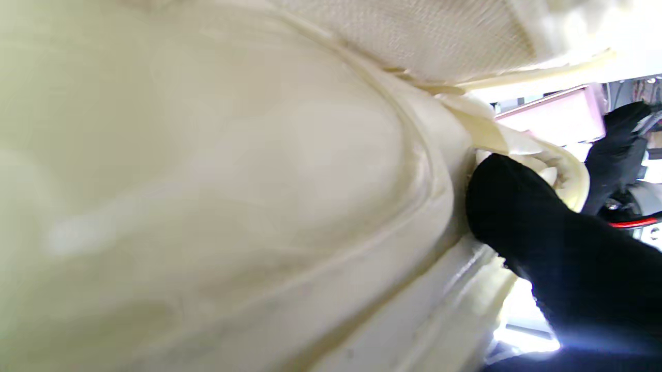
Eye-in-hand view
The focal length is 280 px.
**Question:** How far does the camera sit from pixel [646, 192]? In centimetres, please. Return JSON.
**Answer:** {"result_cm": 23.5}

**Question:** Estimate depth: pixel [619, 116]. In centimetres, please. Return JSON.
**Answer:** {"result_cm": 17.8}

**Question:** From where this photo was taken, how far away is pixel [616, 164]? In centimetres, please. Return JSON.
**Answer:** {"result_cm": 19.1}

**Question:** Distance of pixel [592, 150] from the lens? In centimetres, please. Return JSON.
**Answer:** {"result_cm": 18.8}

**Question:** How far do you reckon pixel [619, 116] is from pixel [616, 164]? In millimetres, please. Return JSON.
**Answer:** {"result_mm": 34}

